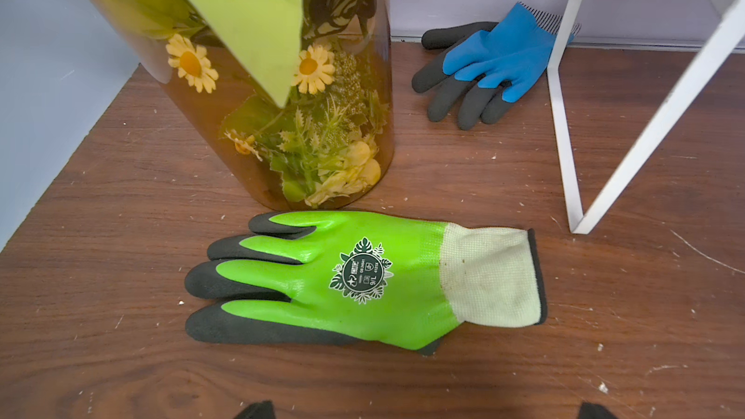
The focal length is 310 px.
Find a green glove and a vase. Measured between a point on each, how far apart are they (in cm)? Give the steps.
Green glove: at (341, 277), depth ≈ 21.5 cm
Vase: at (307, 154), depth ≈ 21.0 cm
Difference across the image ≈ 8.0 cm
Depth difference = 21.5 − 21.0 = 0.5 cm
Total distance = √(difference across the image² + depth difference²) = √(8.0² + 0.5²) = 8.0 cm
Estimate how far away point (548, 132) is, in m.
0.303
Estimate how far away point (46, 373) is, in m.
0.204
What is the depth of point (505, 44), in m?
0.337
